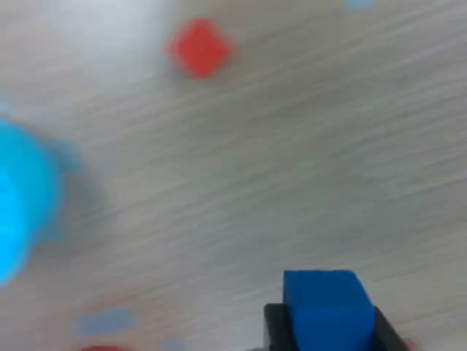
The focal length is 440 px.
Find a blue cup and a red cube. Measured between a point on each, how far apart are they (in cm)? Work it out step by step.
Blue cup: pixel (31, 183), depth ≈ 26.4 cm
Red cube: pixel (200, 49), depth ≈ 25.0 cm
Difference across the image ≈ 12.5 cm
Depth difference = 26.4 − 25.0 = 1.4 cm
Distance = √(difference across the image² + depth difference²) = √(12.5² + 1.4²) = 12.6 cm
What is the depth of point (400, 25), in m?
0.27
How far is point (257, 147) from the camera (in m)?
0.29
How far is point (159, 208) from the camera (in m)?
0.31
